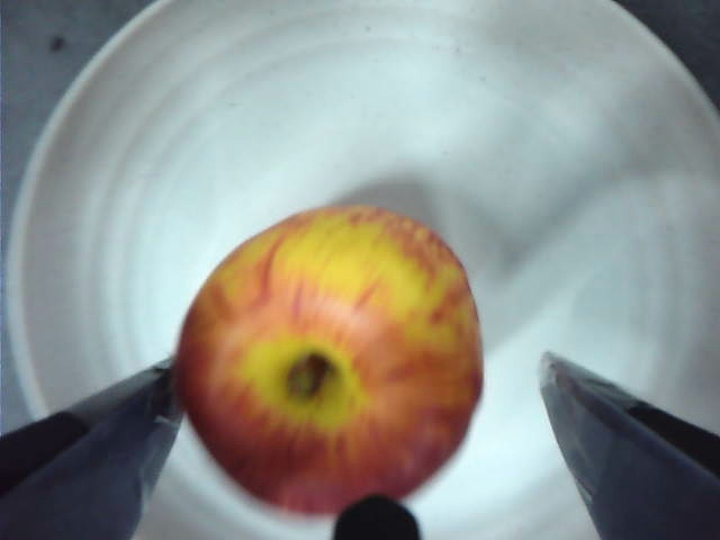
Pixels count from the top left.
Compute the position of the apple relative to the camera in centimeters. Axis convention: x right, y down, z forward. -0.7, 3.0, 9.7
